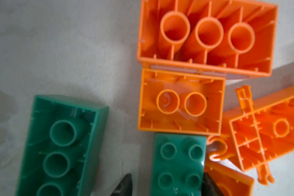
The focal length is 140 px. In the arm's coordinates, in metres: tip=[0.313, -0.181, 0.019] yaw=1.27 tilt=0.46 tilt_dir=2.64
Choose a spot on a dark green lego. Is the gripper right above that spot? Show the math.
Dark green lego: pixel (178, 152)
Spot straight below the gripper: (165, 179)
Offset right in the image ≈ 0.007 m
Offset up in the image ≈ 0.022 m
Image right, in the arm's axes = (cos(yaw), sin(yaw)) = (cos(1.27), sin(1.27)) = (0.296, 0.955)
Image up, in the arm's axes = (-sin(yaw), cos(yaw)) = (-0.955, 0.296)
Move = offset right · image right + offset up · image up = 0.007 · (0.296, 0.955) + 0.022 · (-0.955, 0.296) = (-0.019, 0.013) m
Goal = tip + move = (0.313, -0.181) + (-0.019, 0.013) = (0.294, -0.168) m
Distance to move = √((-0.019)² + 0.013²) = 0.023 m
Lined up (within 0.02 m)? 0.023 ≥ 0.02, so no
